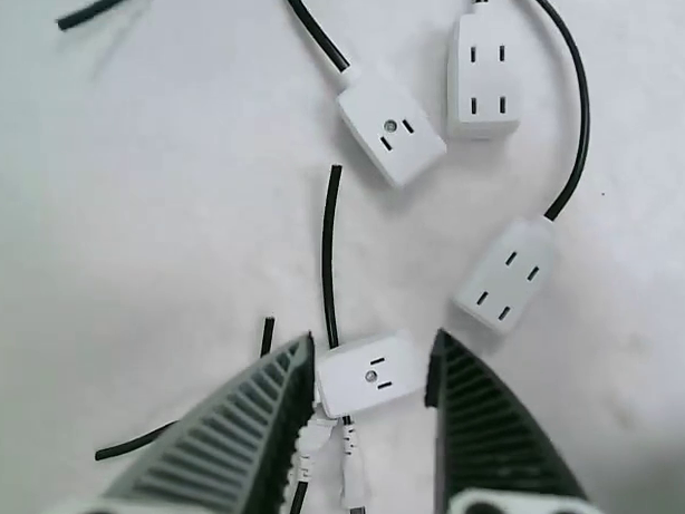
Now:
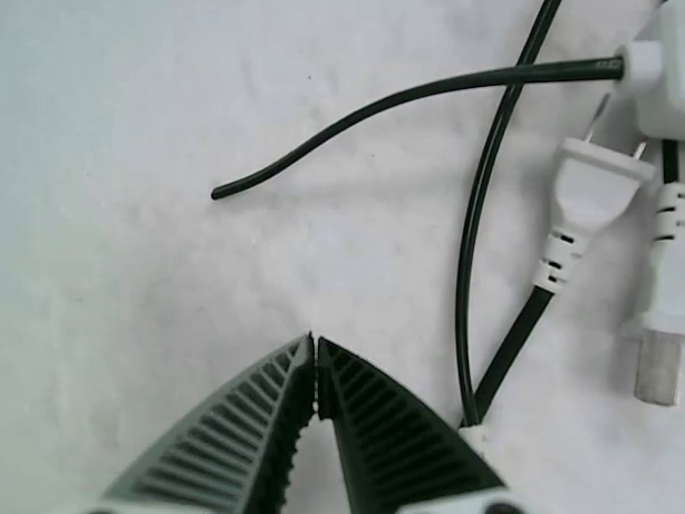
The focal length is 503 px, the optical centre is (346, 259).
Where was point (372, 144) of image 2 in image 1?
hidden
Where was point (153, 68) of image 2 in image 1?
[38, 373]
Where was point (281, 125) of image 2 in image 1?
[154, 405]
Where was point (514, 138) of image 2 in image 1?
hidden
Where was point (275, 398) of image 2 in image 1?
on the gripper
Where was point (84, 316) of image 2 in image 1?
out of view
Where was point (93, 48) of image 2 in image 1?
out of view
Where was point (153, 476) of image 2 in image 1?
on the gripper
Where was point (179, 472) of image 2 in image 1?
on the gripper
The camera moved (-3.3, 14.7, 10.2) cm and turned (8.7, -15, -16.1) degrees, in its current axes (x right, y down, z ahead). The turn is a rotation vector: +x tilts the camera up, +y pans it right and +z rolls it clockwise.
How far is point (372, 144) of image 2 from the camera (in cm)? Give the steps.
In image 1: hidden, so can't triangulate
Depth by eye ≈ 16.8 cm
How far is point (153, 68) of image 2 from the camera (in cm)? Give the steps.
In image 1: (38, 373)
Lens distortion: small
With the camera's turn undone = (38, 373) rotated by (-8.7, 15, 16.1) degrees = (162, 371)
Parallax in y = 371 − 68 = 303 px
Pixels from centre = 371 − 259 = 112 px
Depth = (focal length × move down − pixels from centre × move ahead) ÷ parallax = (503 × 14.7 − 112 × 10.2) ÷ 303 = (7394.1 − 1142.4) ÷ 303 = 6251.7 ÷ 303 = 20.6 cm
